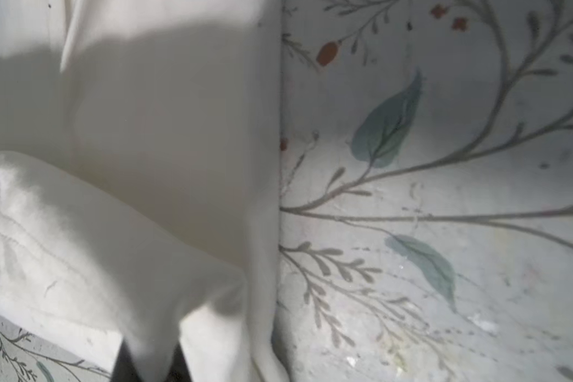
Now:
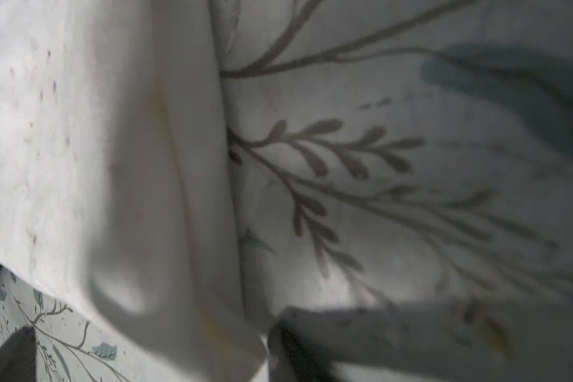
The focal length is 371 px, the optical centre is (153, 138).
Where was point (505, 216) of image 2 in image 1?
[410, 309]
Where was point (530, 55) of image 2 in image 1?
[428, 248]
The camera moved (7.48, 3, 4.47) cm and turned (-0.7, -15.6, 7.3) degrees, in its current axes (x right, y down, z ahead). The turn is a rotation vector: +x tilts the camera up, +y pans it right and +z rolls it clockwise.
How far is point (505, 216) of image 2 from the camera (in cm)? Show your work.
Match in image 1: (410, 309)
Lens distortion: small, but non-square pixels can throw off triangulation
Estimated depth: about 5.6 cm
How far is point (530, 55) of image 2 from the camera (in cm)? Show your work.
Match in image 1: (428, 248)
Lens distortion: small, but non-square pixels can throw off triangulation
Estimated depth: about 5.0 cm
